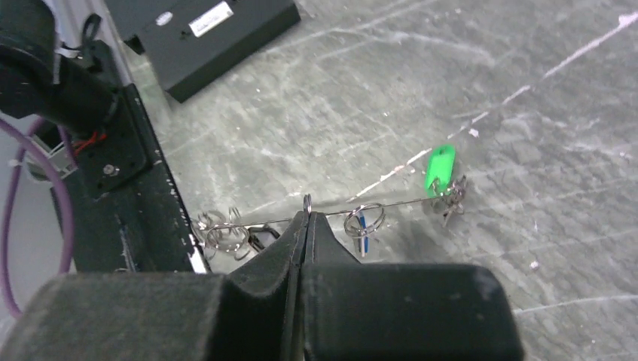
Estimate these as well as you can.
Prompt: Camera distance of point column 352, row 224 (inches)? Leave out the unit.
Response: 10.7

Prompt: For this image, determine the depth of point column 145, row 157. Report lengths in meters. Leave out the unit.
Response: 0.330

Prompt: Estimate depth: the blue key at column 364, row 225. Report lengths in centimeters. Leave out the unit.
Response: 26.9

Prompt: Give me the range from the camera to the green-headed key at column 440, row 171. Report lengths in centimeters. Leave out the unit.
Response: 25.4

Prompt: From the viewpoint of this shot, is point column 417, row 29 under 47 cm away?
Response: yes

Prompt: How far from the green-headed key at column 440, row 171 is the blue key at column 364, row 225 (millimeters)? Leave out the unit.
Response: 74

